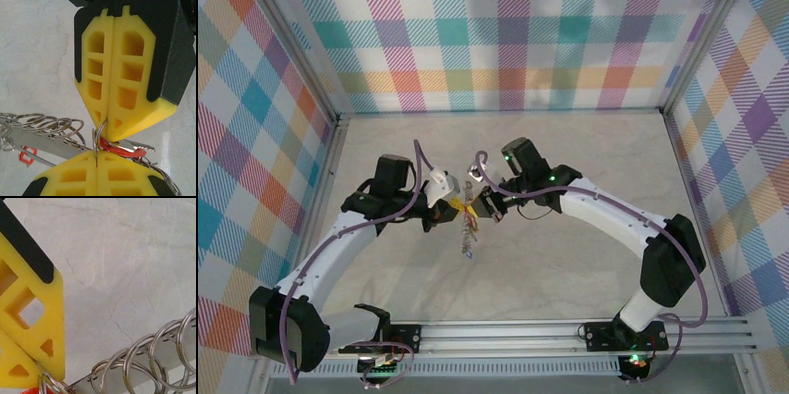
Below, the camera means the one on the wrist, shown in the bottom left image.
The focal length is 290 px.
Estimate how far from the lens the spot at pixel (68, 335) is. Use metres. approximately 0.33 metres
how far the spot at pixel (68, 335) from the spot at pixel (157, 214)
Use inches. approximately 7 inches
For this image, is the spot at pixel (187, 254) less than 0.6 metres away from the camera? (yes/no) yes
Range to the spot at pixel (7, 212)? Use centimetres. approximately 8 centimetres
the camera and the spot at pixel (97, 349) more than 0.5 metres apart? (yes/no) no
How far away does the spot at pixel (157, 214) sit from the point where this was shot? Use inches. approximately 14 inches
